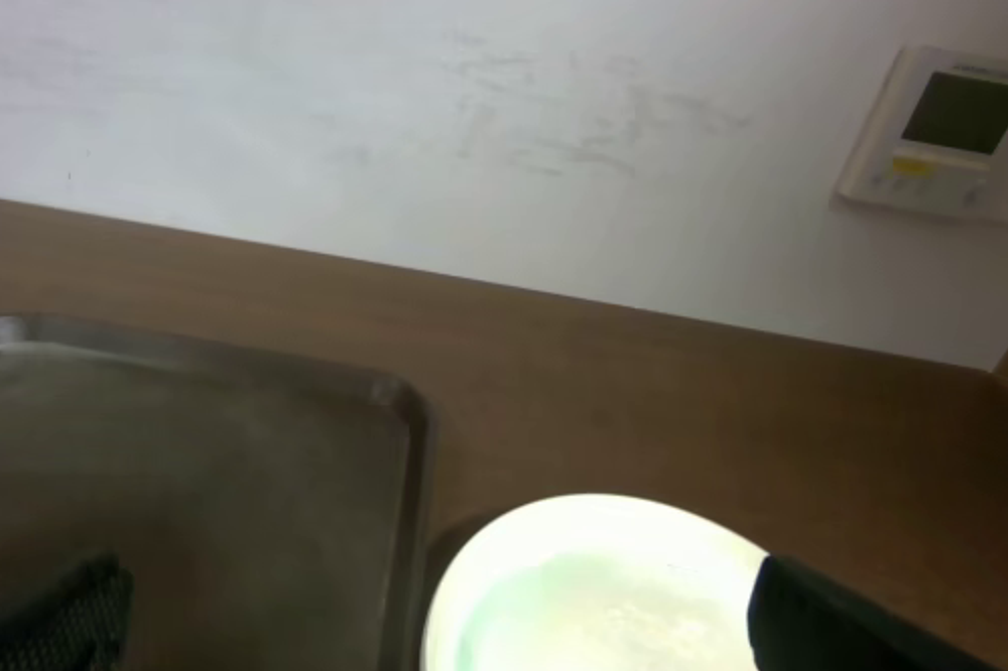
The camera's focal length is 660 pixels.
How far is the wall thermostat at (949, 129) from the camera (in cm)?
51.5
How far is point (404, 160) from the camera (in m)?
0.588
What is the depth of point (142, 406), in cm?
38.6
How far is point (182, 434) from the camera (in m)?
0.371
